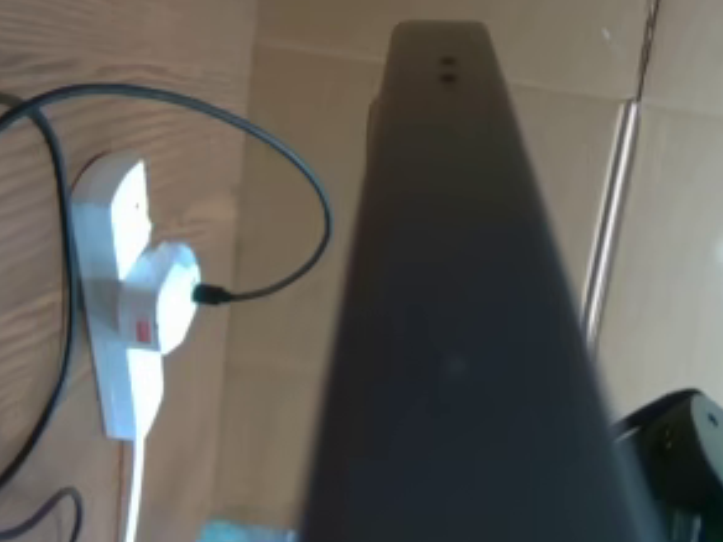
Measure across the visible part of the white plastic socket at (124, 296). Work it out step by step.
Actual size: about 6.3 cm
Edge pixels: (86, 302), (194, 287)
Size in the image = sqrt((194 - 86)^2 + (302 - 287)^2) = 109 px
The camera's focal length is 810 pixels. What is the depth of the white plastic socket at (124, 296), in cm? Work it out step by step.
Distance from the camera = focal length * actual size / size in the image = 810 * 6.3 / 109 = 46.8 cm
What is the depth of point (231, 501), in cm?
102.4
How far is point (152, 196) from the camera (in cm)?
59.3
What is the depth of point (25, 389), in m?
0.416
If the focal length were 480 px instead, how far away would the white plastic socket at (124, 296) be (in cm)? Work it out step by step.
Distance from the camera = focal length * actual size / size in the image = 480 * 6.3 / 109 = 27.7 cm
